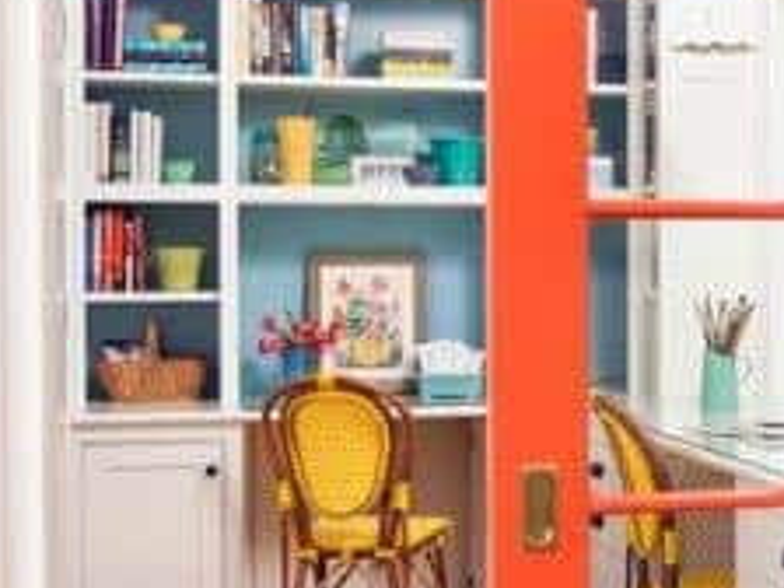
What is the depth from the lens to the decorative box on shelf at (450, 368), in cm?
580.1
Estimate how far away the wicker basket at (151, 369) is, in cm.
554.7
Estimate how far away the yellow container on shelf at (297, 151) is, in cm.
577.0
